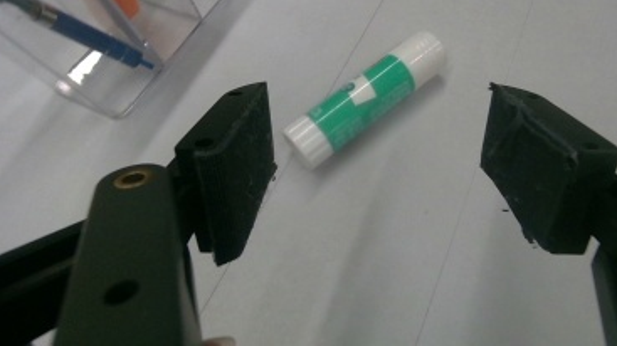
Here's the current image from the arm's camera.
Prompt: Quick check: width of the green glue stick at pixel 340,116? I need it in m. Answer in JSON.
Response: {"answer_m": 0.02}

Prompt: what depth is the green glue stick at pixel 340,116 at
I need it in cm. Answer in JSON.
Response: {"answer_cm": 18}

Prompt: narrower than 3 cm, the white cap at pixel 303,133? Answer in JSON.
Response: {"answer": true}

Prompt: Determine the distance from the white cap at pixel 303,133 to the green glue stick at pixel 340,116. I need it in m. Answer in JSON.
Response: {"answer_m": 0.02}

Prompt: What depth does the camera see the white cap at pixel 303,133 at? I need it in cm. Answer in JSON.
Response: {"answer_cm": 17}

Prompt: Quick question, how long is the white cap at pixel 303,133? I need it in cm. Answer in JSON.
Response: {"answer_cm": 2}

